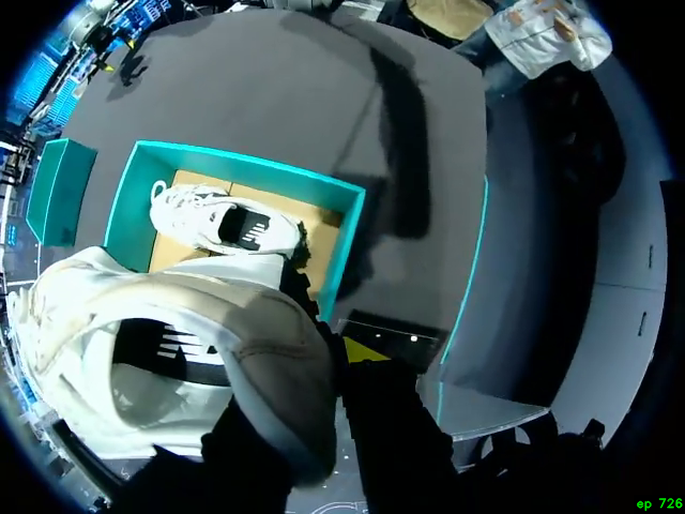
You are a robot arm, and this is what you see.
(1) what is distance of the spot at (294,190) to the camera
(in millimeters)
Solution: 313 millimeters
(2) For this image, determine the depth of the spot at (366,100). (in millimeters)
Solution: 388 millimeters
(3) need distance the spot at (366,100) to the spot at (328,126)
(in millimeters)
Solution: 111 millimeters
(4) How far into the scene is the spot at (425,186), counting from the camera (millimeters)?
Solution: 399 millimeters
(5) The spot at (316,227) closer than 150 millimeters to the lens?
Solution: nope
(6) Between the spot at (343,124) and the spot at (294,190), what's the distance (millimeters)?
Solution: 189 millimeters
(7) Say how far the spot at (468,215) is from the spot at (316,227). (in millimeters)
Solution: 311 millimeters
